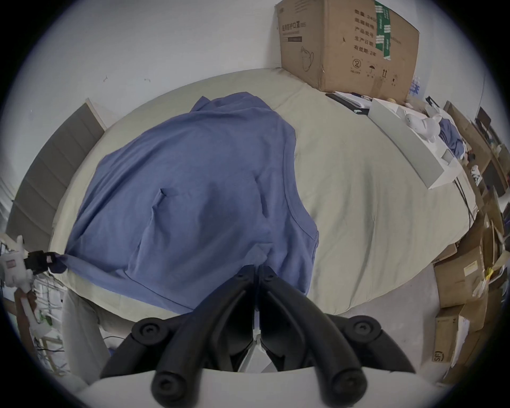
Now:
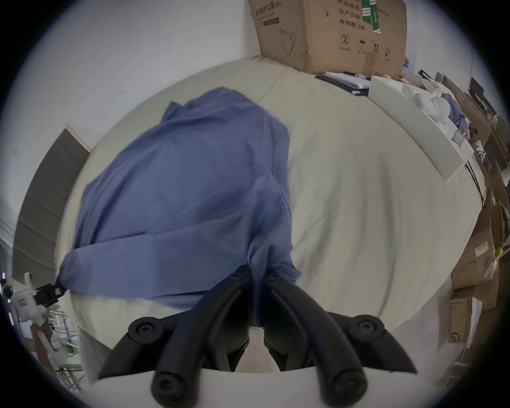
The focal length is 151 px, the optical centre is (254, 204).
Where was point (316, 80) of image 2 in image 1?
[325, 97]
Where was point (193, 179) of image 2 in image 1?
[217, 158]
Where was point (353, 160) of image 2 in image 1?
[343, 160]
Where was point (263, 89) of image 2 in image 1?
[280, 100]
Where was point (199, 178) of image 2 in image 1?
[223, 158]
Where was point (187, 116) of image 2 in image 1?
[215, 110]
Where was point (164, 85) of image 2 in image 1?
[188, 81]
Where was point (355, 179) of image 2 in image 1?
[343, 173]
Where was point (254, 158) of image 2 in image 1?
[268, 149]
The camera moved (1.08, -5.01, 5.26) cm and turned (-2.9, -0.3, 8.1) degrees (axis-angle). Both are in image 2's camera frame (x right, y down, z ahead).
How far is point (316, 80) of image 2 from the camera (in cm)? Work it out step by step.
Same point in image 1: (325, 97)
Lens distortion: too large to triangulate
Depth ≈ 30.6 cm
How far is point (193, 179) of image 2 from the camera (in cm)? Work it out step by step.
Same point in image 1: (217, 158)
Lens distortion: small
With the camera's turn undone = (217, 158) rotated by (2.9, 0.3, -8.1) degrees = (211, 155)
Shift in y = 155 − 179 = -24 px
Pixels from centre = 155 − 204 = -49 px
Depth = (focal length × move down − pixels from centre × move ahead) ÷ shift = (151 × (-5.01) − (-49) × 5.26) ÷ (-24) = (-756.51 − (-257.74)) ÷ (-24) = -498.77 ÷ (-24) = 20.8 cm
